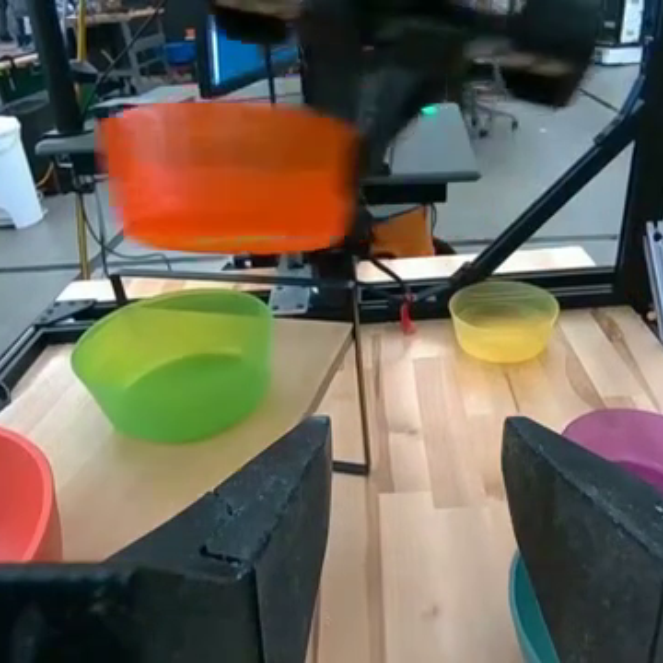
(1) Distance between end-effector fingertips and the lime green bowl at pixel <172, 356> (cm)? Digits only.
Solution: 32.7
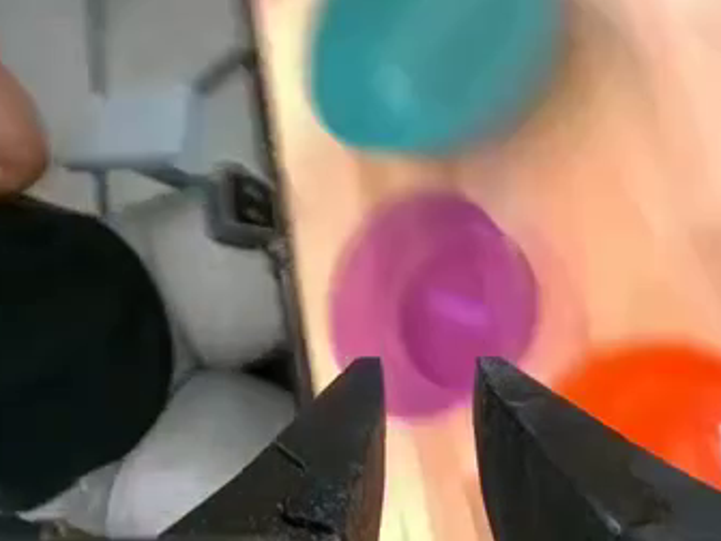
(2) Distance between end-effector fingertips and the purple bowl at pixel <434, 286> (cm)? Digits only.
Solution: 28.5
